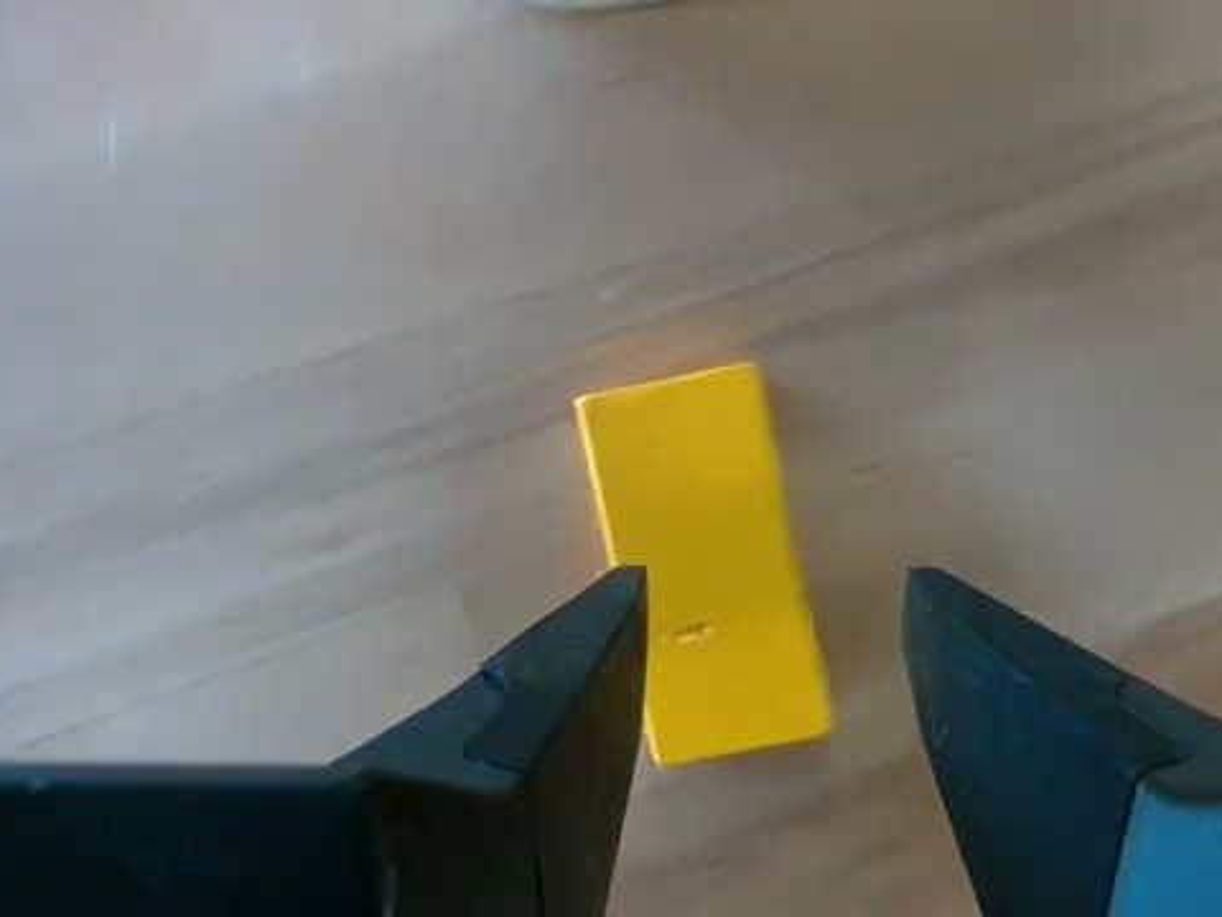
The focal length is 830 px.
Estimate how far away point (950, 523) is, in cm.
14.7
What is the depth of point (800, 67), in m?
0.14
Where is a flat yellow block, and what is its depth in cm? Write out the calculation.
Position in the image: (698, 561)
Edges: (665, 379), (745, 753)
Apparent size = √((745 - 665)² + (753 - 379)²) = 382 px
True size ≈ 6.1 cm
Depth = focal length · true size / apparent size = 830 · 6.1 / 382 = 13.3 cm
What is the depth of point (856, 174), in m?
0.14
